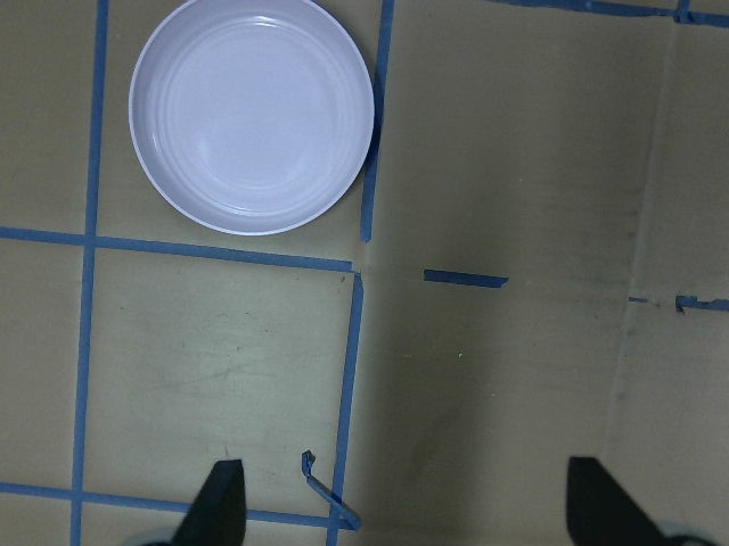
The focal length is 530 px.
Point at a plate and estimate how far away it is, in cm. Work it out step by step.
Position in the image: (252, 105)
Opposite edges: (129, 117), (373, 117)
Size in pixels = 373 − 129 = 244 px
Actual size ≈ 19.9 cm
Distance from the camera = focal length × actual size ÷ size in pixels = 530 × 19.9 ÷ 244 = 43.2 cm
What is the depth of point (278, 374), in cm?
47.7
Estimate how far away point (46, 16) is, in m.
0.445
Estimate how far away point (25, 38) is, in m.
0.447
